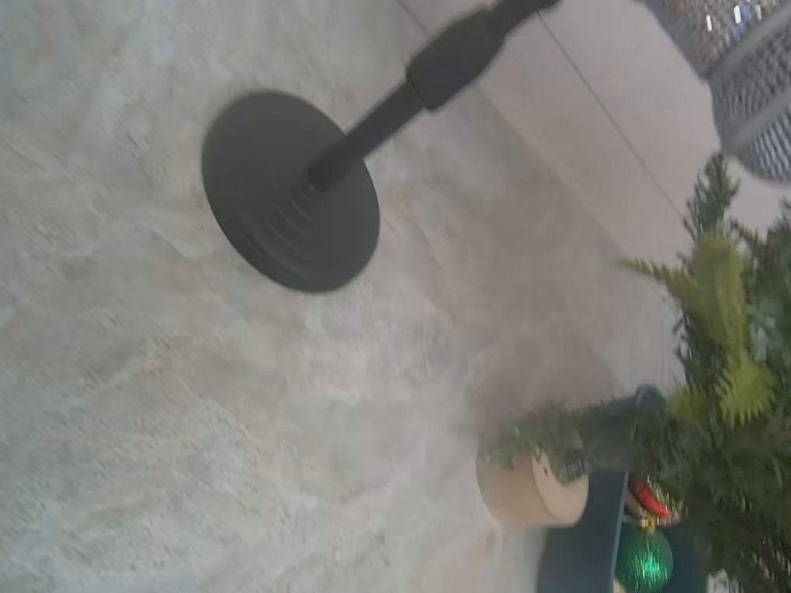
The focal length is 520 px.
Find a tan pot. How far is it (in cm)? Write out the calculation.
Pixel: (528, 499)
Endpoints: (478, 484), (586, 499)
Span in pixels = sqrt((586 - 478)**2 + (499 - 484)**2) = 109 px
Physical span ~ 7.9 cm
Depth = focal length * physical span / span in pixels = 520 * 7.9 / 109 = 37.7 cm
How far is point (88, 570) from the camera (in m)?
0.200
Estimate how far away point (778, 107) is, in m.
0.154
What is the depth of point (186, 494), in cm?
23.2
